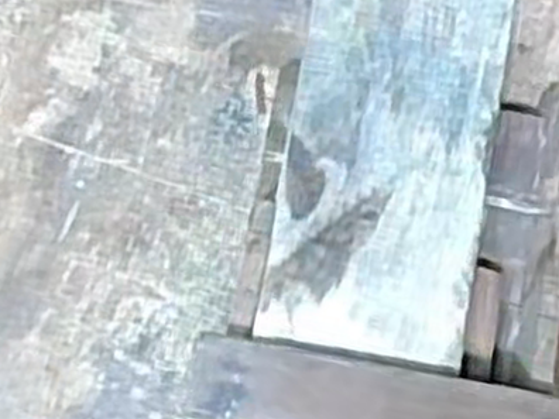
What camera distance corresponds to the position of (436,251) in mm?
547

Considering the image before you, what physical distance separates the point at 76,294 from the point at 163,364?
6.5 centimetres

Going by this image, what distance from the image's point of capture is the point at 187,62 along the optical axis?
25.57 inches

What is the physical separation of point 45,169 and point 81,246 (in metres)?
0.05

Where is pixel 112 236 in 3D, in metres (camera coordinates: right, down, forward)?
(-0.098, 0.016, 0.634)

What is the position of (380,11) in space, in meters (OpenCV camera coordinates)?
(0.053, -0.104, 0.560)

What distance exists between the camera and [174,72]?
648mm

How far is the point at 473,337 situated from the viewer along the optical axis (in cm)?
57.7

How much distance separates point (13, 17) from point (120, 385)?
0.764 feet

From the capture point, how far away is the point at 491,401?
0.52 meters

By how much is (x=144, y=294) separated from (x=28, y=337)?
2.74 inches

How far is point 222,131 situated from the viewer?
642mm

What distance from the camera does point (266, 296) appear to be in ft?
1.76

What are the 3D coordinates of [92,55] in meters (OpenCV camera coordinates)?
(-0.113, -0.093, 0.647)

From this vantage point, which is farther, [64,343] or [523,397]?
[64,343]

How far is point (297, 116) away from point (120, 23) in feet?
0.53

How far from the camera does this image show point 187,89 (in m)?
0.65

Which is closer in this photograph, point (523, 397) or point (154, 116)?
point (523, 397)

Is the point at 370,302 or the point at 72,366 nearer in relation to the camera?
the point at 370,302

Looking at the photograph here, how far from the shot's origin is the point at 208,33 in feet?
2.14

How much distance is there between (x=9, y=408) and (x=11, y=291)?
2.59 inches
